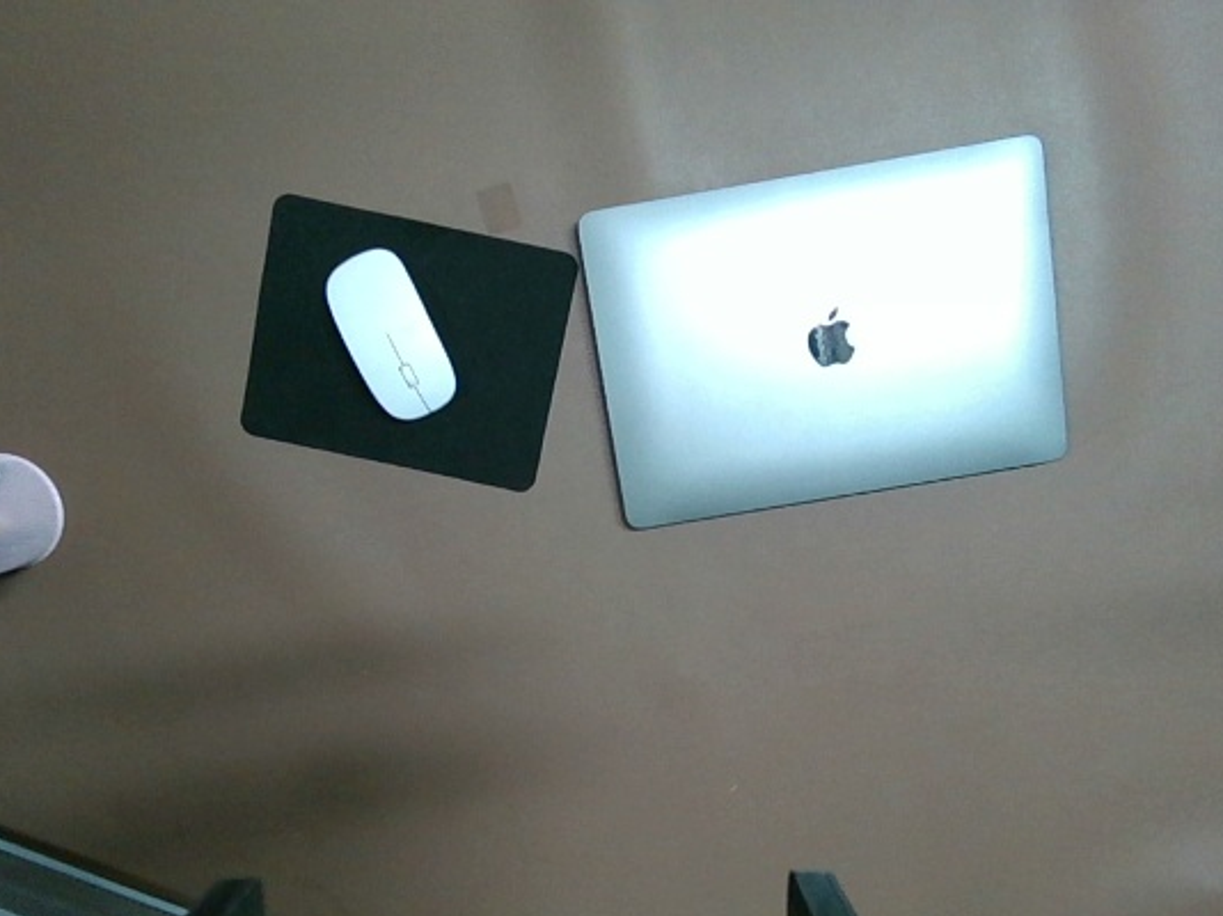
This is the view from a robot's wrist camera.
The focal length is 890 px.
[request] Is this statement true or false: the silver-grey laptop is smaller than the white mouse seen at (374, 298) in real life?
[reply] false
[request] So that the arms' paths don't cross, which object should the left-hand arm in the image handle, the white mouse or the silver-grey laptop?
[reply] the white mouse
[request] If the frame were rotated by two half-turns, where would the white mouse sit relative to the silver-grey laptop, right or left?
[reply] left
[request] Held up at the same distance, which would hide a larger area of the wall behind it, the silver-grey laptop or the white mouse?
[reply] the silver-grey laptop
